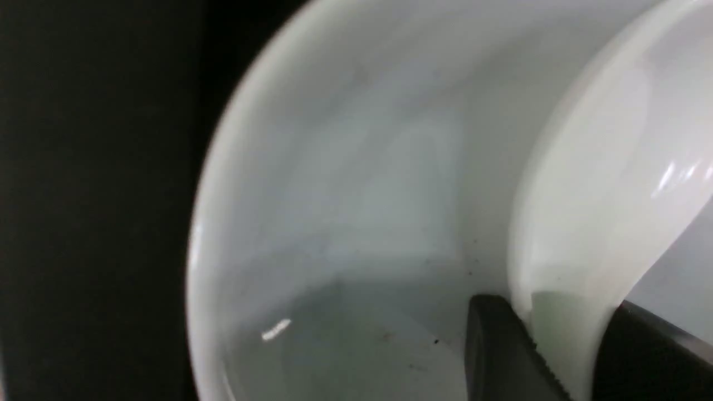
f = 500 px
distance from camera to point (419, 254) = 113 mm
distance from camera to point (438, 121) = 104 mm
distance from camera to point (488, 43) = 98 mm
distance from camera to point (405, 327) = 116 mm
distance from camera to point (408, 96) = 99 mm
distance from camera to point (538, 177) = 116 mm
